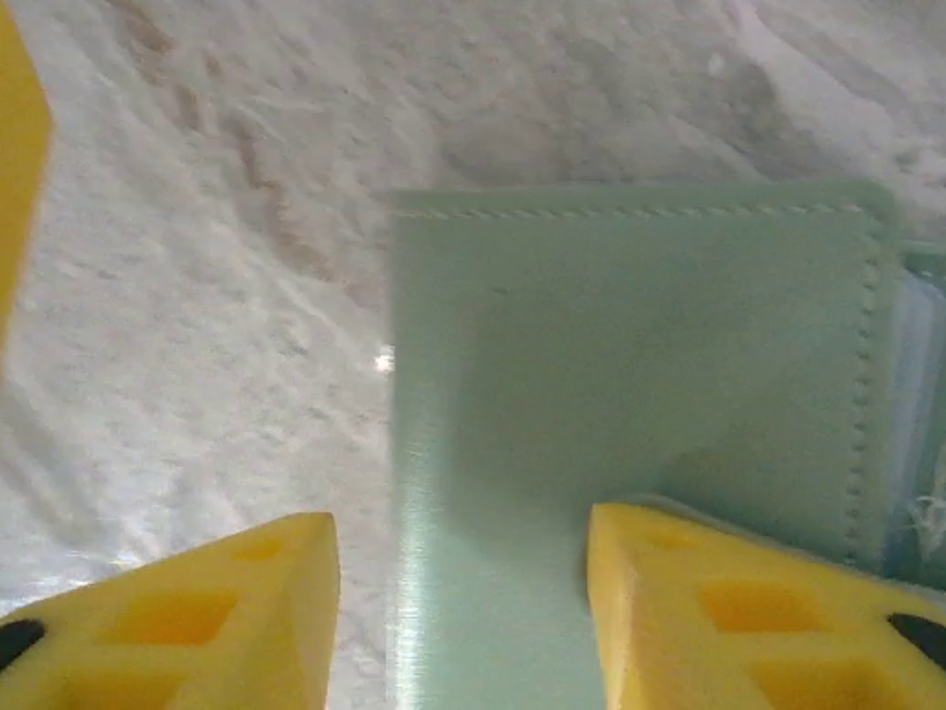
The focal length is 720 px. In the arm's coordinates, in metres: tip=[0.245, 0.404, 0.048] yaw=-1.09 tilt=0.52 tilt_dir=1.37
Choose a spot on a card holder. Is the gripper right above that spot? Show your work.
Card holder: pixel (637, 363)
Spot straight below the gripper: (486, 517)
Offset right in the picture ≈ 0.020 m
Offset up in the picture ≈ 0.023 m
Picture right, in the arm's axes = (cos(yaw), sin(yaw)) = (cos(-1.09), sin(-1.09)) = (0.462, -0.887)
Picture up, in the arm's axes = (-sin(yaw), cos(yaw)) = (0.887, 0.462)
Move = offset right · picture right + offset up · picture up = 0.020 · (0.462, -0.887) + 0.023 · (0.887, 0.462) = (0.030, -0.007) m
New position = tip + move = (0.245, 0.404) + (0.030, -0.007) = (0.275, 0.397) m
Length of the move = √(0.030² + (-0.007)²) = 0.031 m
Lined up (within 0.02 m)? 0.031 ≥ 0.02, so no
